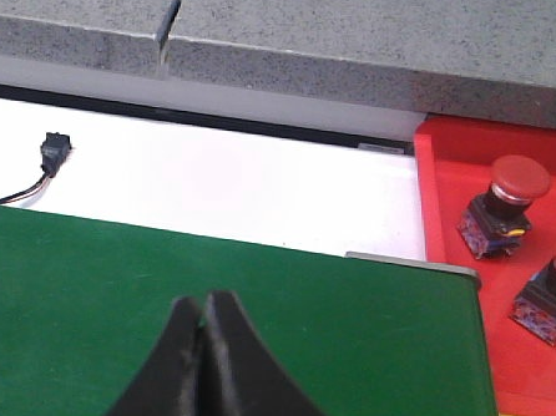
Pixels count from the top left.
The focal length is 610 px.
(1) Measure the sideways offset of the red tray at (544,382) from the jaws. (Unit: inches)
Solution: 8.4 inches right
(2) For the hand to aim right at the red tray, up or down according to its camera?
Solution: down
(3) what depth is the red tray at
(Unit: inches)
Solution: 15.3 inches
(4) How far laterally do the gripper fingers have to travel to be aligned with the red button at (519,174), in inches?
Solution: 8.1 inches right
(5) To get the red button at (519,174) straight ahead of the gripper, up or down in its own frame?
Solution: down
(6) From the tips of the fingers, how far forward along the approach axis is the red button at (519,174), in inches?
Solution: 11.3 inches
